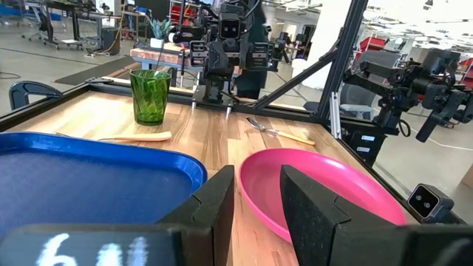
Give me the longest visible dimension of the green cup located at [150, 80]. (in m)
It's about 0.130 m long.
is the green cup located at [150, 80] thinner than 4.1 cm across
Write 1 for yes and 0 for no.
0
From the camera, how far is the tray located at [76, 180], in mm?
Around 341 mm.
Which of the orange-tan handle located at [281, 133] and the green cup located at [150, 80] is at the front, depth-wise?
That would be the green cup.
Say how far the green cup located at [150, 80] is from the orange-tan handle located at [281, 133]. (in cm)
roughly 35.2 cm
